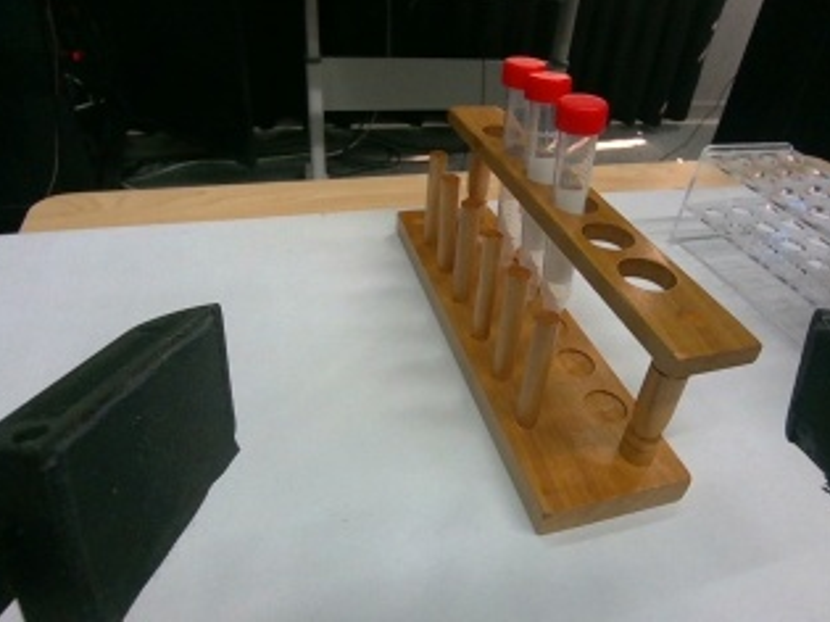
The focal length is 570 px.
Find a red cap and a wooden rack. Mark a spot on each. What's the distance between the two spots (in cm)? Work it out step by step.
Red cap: pixel (581, 109), depth ≈ 23.0 cm
Wooden rack: pixel (594, 465), depth ≈ 23.3 cm
Offset in the image plane ≈ 14.4 cm
Depth offset = 23.3 - 23.0 = 0.3 cm
Distance = sqrt(offset in the image plane^2 + depth offset^2) = sqrt(14.4^2 + 0.3^2) = 14.4 cm
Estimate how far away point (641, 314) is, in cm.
19.9
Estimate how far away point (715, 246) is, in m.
0.42
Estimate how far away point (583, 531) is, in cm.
22.5
